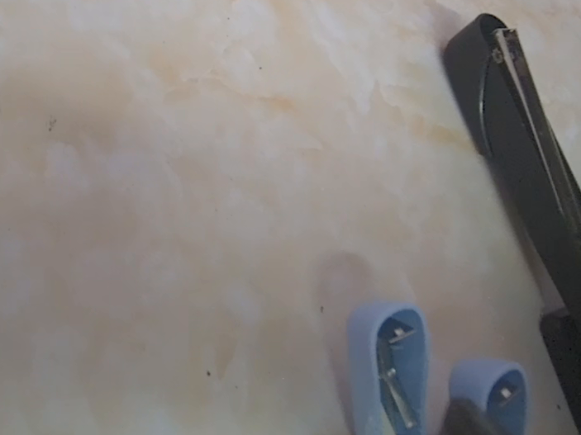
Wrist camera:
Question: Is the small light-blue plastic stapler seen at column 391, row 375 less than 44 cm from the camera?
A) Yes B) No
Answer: A)

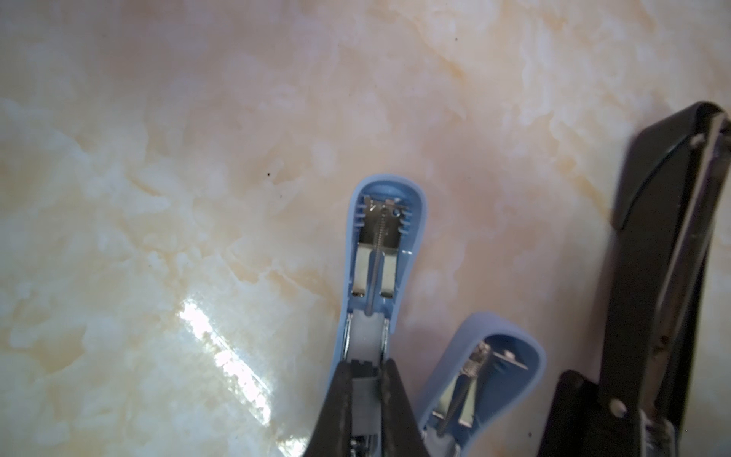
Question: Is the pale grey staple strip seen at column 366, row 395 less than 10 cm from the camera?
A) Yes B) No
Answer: A)

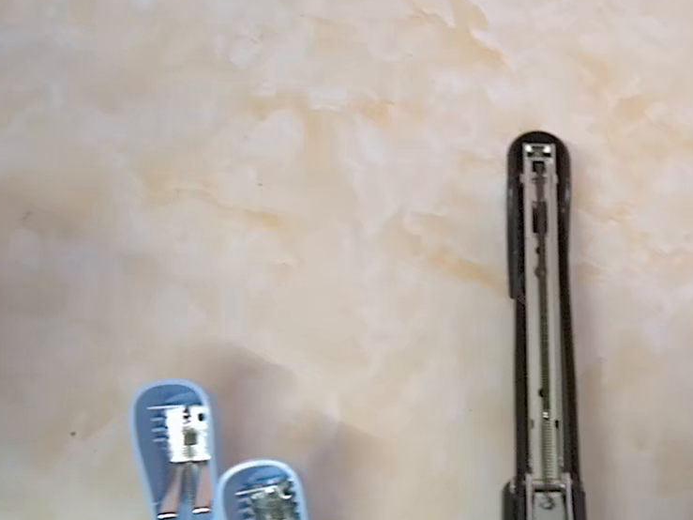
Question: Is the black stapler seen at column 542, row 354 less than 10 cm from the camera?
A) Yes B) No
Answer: B)

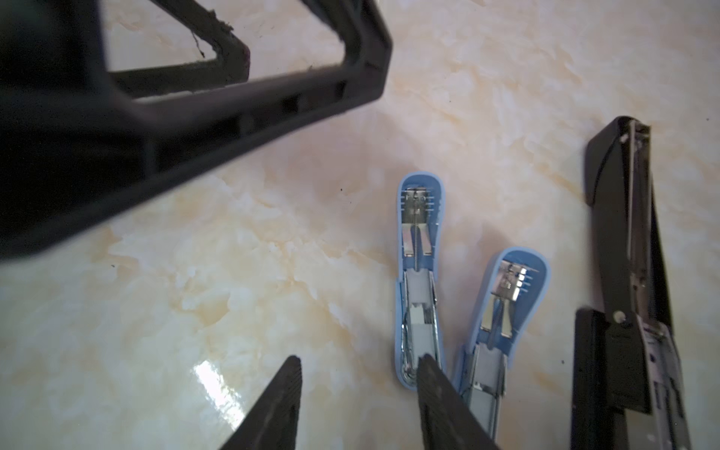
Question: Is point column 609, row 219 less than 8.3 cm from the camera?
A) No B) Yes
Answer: A)

